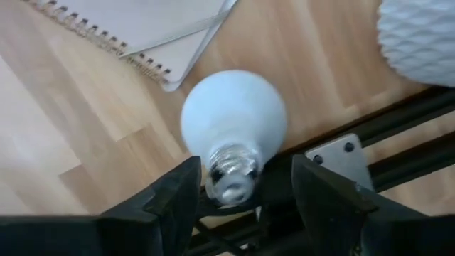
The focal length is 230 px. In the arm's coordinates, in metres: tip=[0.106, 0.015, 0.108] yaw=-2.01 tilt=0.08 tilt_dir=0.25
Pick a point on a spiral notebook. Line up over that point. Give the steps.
Spiral notebook: pixel (153, 32)
Going straight down, the gripper lands at: (242, 111)
Offset right in the image ≈ -0.076 m
Offset up in the image ≈ 0.067 m
Image right, in the arm's axes = (cos(yaw), sin(yaw)) = (cos(-2.01), sin(-2.01)) = (-0.425, -0.905)
Image up, in the arm's axes = (-sin(yaw), cos(yaw)) = (0.905, -0.425)
Move = offset right × image right + offset up × image up = -0.076 × (-0.425, -0.905) + 0.067 × (0.905, -0.425) = (0.093, 0.040) m
New position = tip + move = (0.106, 0.015) + (0.093, 0.040) = (0.199, 0.055) m
Distance to move = √(0.093² + 0.040²) = 0.101 m
Already lined up (within 0.02 m)? 0.101 ≥ 0.02, so no
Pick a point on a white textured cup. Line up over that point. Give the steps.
White textured cup: pixel (419, 39)
Going straight down, the gripper lands at: (242, 111)
Offset right in the image ≈ 0.124 m
Offset up in the image ≈ 0.060 m
Image right, in the arm's axes = (cos(yaw), sin(yaw)) = (cos(-2.01), sin(-2.01)) = (-0.425, -0.905)
Image up, in the arm's axes = (-sin(yaw), cos(yaw)) = (0.905, -0.425)
Move = offset right × image right + offset up × image up = 0.124 × (-0.425, -0.905) + 0.060 × (0.905, -0.425) = (0.002, -0.138) m
New position = tip + move = (0.106, 0.015) + (0.002, -0.138) = (0.108, -0.123) m
Distance to move = √(0.002² + (-0.138)²) = 0.138 m
Already lined up (within 0.02 m)? 0.138 ≥ 0.02, so no
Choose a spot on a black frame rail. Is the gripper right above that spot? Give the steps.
Black frame rail: pixel (393, 120)
Going straight down, the gripper lands at: (242, 111)
Offset right in the image ≈ 0.132 m
Offset up in the image ≈ -0.005 m
Image right, in the arm's axes = (cos(yaw), sin(yaw)) = (cos(-2.01), sin(-2.01)) = (-0.425, -0.905)
Image up, in the arm's axes = (-sin(yaw), cos(yaw)) = (0.905, -0.425)
Move = offset right × image right + offset up × image up = 0.132 × (-0.425, -0.905) + (-0.005) × (0.905, -0.425) = (-0.061, -0.117) m
New position = tip + move = (0.106, 0.015) + (-0.061, -0.117) = (0.045, -0.102) m
Distance to move = √((-0.061)² + (-0.117)²) = 0.132 m
Lined up (within 0.02 m)? 0.132 ≥ 0.02, so no
